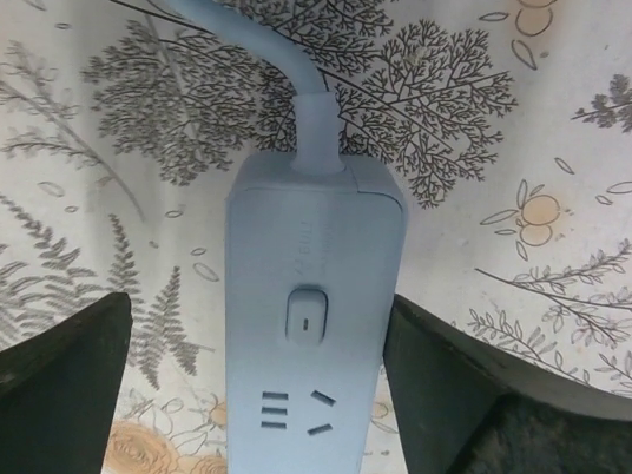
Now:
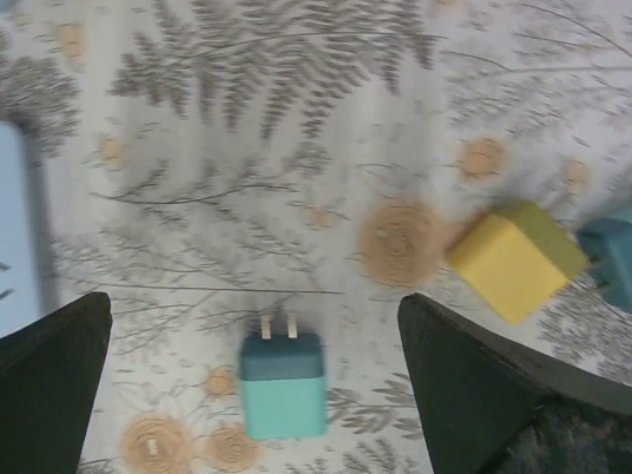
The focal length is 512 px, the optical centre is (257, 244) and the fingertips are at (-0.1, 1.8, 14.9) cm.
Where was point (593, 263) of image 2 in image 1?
out of view
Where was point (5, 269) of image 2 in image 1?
[329, 402]
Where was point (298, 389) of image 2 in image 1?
out of view
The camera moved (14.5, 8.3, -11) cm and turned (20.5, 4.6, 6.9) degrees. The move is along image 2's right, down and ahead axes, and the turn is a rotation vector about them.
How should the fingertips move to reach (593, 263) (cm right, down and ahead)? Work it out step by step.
Match in image 1: out of view, so can't triangulate
Estimated depth ≈ 23.6 cm
Right of the camera ≈ 15.7 cm
Down from the camera ≈ 0.9 cm
Offset = (right, down, depth) - fingertips = (15.7, 0.9, 23.6) - (-0.1, 1.8, 14.9) = (15.8, -0.9, 8.7) cm
Between the fingers? no
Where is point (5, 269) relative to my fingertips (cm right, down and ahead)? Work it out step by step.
Match in image 1: (329, 402)
Lens distortion: small
With the camera's turn undone = (329, 402) rotated by (-20.5, -4.6, -6.9) degrees = (332, 625)
Parallax in y = 625 - 269 = 356 px
Pixels from centre = 625 - 244 = 381 px
Depth = (focal length · move down - pixels from centre · move ahead) / parallax = (512 · 8.3 - 381 · (-11)) / 356 = (4249.6 - (-4191)) / 356 = 8440.6 / 356 = 23.7 cm
Right of the camera = (x - centre x) · depth / focal length = (5 - 257) · 23.7 / 512 = -11.7 cm
Down from the camera = (y - centre y) · depth / focal length = (269 - 244) · 23.7 / 512 = 1.2 cm
Offset = (right, down, depth) - fingertips = (-11.7, 1.2, 23.7) - (-0.1, 1.8, 14.9) = (-11.6, -0.6, 8.8) cm
Between the fingers? no
